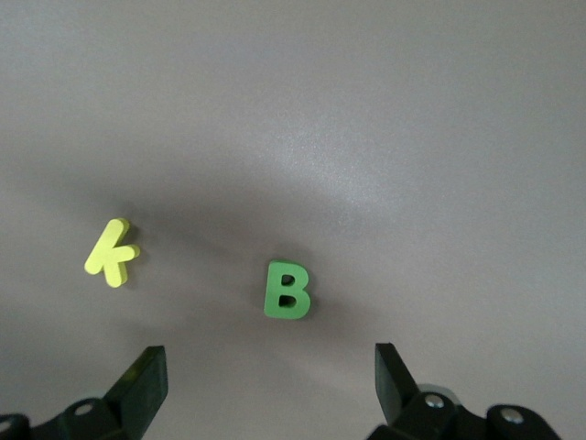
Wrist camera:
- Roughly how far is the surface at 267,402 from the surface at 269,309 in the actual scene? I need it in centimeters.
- roughly 6.0 centimeters
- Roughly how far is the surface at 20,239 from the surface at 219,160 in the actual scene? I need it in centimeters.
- roughly 11.9 centimeters
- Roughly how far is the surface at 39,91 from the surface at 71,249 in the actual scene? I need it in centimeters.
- roughly 8.6 centimeters
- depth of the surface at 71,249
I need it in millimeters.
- Roughly 195 millimeters.
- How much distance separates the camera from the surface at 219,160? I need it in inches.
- About 7.6 inches.
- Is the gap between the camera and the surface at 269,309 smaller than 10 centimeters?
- Nope.
